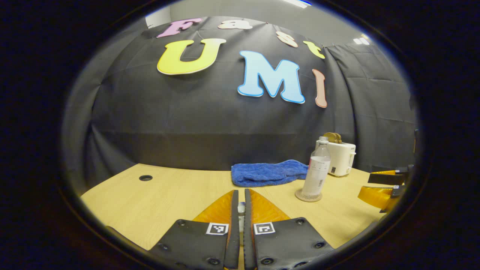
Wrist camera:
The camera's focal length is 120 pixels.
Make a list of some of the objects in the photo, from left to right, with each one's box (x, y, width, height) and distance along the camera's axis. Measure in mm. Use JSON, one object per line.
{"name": "blue towel", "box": [231, 160, 77, 27], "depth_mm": 414}
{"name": "blue letter", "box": [238, 51, 67, 53], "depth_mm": 509}
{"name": "clear plastic bottle", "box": [302, 136, 29, 63], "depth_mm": 267}
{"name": "pink letter", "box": [312, 69, 15, 39], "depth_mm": 604}

